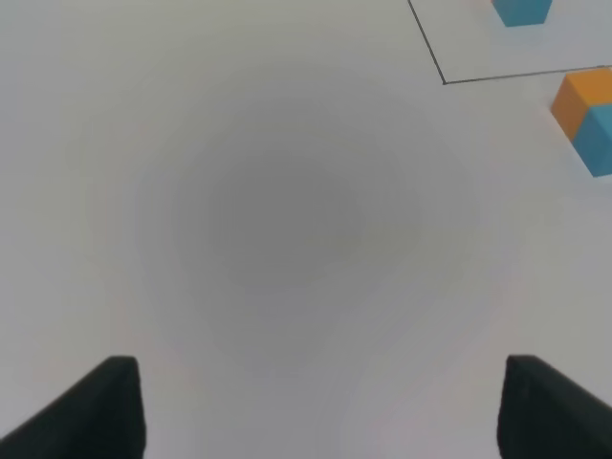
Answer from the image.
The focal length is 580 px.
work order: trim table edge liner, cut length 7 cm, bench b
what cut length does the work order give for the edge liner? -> the cut length is 7 cm.
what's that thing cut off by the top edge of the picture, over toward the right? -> it's a blue block.
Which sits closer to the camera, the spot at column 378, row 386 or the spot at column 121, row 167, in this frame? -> spot at column 378, row 386
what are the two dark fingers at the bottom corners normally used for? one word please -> gripping
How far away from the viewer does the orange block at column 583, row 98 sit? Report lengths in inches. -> 18.3
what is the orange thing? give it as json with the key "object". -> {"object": "block"}
